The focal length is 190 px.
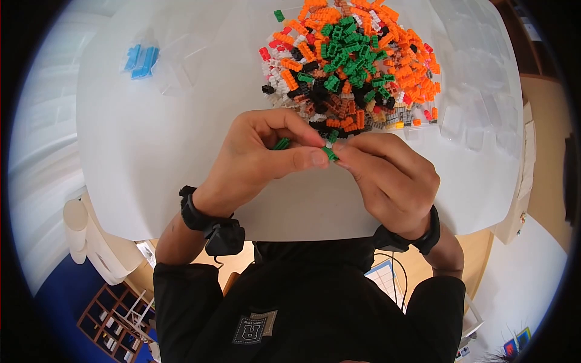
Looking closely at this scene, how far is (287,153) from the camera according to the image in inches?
6.04

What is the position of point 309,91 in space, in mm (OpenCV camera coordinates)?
(15, -86, 166)

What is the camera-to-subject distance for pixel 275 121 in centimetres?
15.8

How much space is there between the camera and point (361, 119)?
18.4 centimetres

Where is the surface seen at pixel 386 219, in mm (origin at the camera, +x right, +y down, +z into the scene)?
(86, 36, 153)

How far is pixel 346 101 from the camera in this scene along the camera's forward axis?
171 millimetres

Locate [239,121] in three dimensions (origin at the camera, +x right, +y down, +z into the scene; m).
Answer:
(-0.049, -0.053, 0.158)

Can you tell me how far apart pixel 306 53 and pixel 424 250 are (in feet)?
0.831

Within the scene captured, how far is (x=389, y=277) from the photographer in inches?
47.18

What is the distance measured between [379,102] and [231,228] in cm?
20.9

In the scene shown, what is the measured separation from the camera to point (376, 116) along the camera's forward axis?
188 mm

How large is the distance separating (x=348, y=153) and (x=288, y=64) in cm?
10.1

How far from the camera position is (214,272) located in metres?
0.292

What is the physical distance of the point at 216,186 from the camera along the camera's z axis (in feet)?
0.523

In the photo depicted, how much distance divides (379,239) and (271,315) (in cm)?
18.5

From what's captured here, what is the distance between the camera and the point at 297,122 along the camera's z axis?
15.5cm
